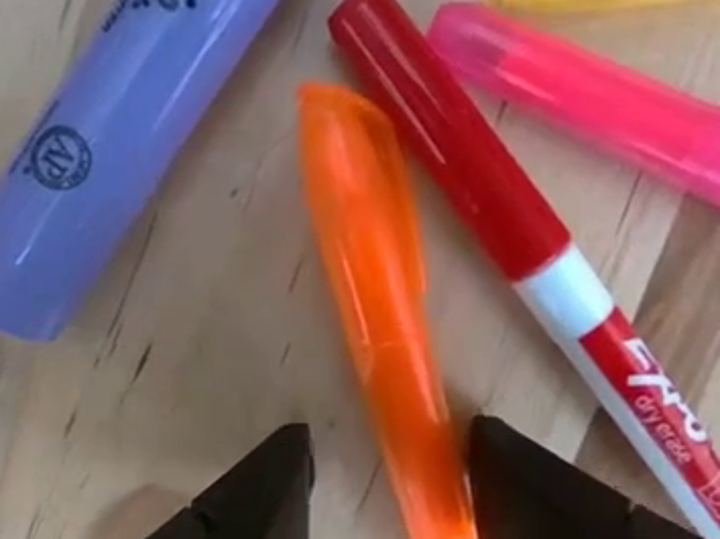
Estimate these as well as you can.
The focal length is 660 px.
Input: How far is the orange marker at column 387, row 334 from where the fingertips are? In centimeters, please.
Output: 2.5
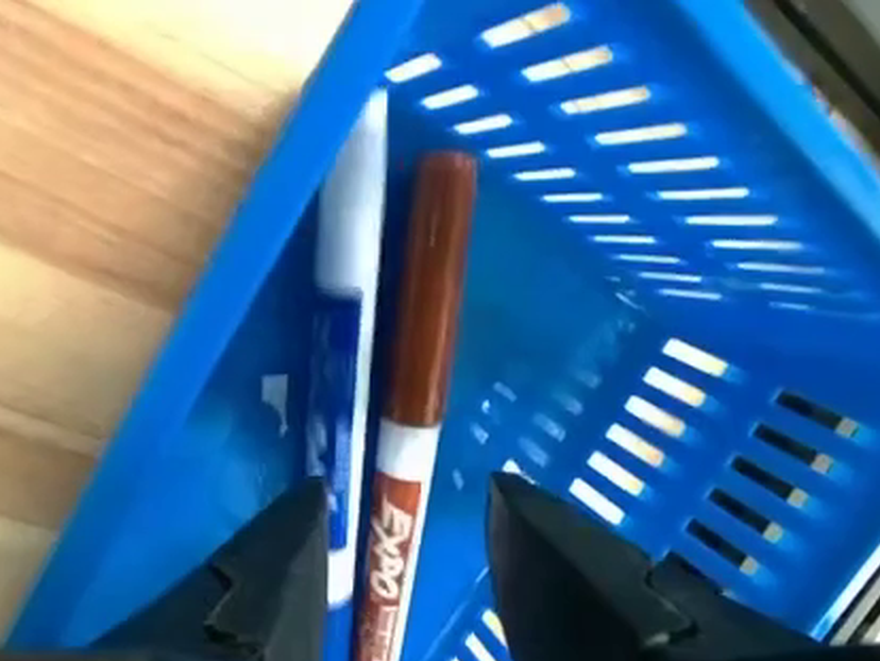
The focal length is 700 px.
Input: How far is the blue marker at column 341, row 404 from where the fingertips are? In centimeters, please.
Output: 2.0
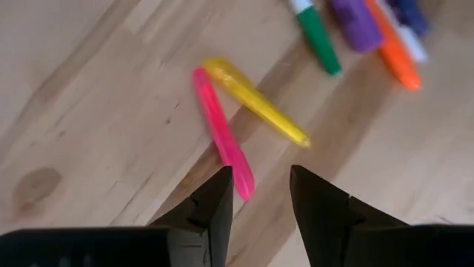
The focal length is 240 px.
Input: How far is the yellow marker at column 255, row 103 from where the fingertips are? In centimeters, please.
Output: 5.9
